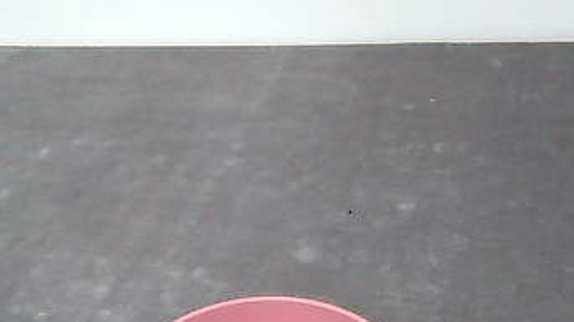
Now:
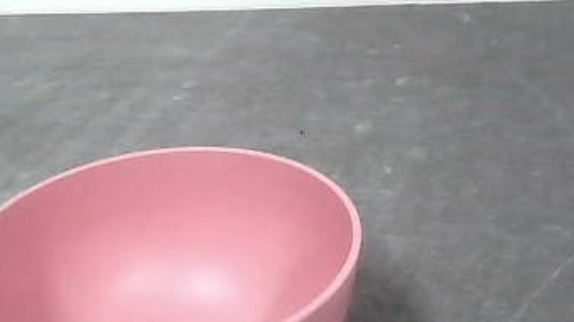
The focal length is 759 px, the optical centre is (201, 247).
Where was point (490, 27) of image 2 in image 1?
[520, 77]
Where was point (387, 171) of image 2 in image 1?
[433, 262]
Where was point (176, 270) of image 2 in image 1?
out of view
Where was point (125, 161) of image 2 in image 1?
[217, 307]
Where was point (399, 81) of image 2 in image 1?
[437, 147]
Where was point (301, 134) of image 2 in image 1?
[350, 213]
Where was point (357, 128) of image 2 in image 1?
[401, 208]
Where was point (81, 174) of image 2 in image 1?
out of view
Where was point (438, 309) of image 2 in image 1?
out of view
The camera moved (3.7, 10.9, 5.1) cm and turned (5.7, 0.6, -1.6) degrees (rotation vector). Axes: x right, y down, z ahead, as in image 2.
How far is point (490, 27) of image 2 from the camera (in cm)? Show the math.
Match in image 1: (520, 77)
Lens distortion: small
Corrected for the turn = (520, 77) rotated by (-5.7, -0.6, 1.6) degrees = (509, 164)
Disparity in y = 164 - 27 = 137 px
Pixels from centre = 164 - 247 = -83 px
Depth = (focal length × move down - pixels from centre × move ahead) / disparity = (759 × 10.9 - (-83) × 5.1) / 137 = (8273.1 - (-423.3)) / 137 = 8696.4 / 137 = 63.5 cm
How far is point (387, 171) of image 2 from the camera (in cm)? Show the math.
Match in image 1: (433, 262)
Lens distortion: small
Corrected for the turn = (433, 262) rotated by (-5.7, -0.6, 1.6) degrees = (424, 344)
Disparity in y = 344 - 171 = 173 px
Pixels from centre = 344 - 247 = 97 px
Depth = (focal length × move down - pixels from centre × move ahead) / disparity = (759 × 10.9 - 97 × 5.1) / 173 = (8273.1 - 494.7) / 173 = 7778.4 / 173 = 45.0 cm
